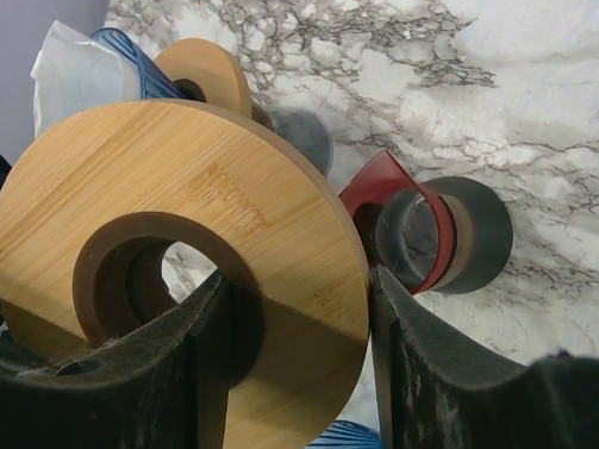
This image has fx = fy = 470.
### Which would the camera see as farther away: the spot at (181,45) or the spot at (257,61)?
spot at (257,61)

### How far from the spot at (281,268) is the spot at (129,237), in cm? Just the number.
4.4

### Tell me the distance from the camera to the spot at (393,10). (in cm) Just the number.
39.5

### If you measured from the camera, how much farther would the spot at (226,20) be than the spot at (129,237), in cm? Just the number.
38.3

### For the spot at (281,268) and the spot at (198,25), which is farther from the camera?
spot at (198,25)

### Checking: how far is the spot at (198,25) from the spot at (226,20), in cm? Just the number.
4.7

